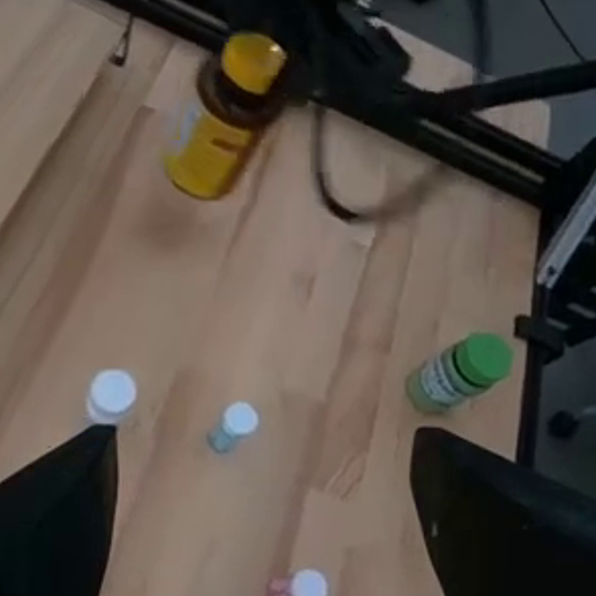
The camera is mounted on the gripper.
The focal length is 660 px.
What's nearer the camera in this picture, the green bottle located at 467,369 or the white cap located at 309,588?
It looks like the white cap is nearer.
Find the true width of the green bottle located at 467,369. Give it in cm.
About 4.7 centimeters.
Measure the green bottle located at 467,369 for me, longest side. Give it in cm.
It measures roughly 10.4 centimeters.
